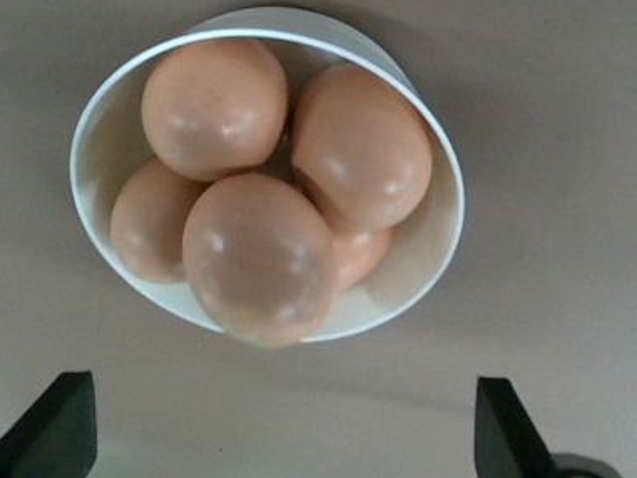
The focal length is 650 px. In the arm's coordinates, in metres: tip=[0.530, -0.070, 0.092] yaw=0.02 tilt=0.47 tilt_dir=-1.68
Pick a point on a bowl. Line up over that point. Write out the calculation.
Bowl: at (438, 253)
Going straight down, the gripper lands at: (299, 324)
Offset right in the picture ≈ 0.042 m
Offset up in the picture ≈ 0.000 m
Picture right, in the arm's axes = (cos(yaw), sin(yaw)) = (cos(0.02), sin(0.02)) = (1.000, 0.020)
Picture up, in the arm's axes = (-sin(yaw), cos(yaw)) = (-0.020, 1.000)
Move = offset right * picture right + offset up * picture up = 0.042 * (1.000, 0.020) + 0.000 * (-0.020, 1.000) = (0.042, 0.001) m
Goal = tip + move = (0.530, -0.070) + (0.042, 0.001) = (0.572, -0.069) m
Distance to move = sqrt(0.042^2 + 0.001^2) = 0.042 m
Lined up to begin with (within 0.02 m)? 0.042 >= 0.02, so no
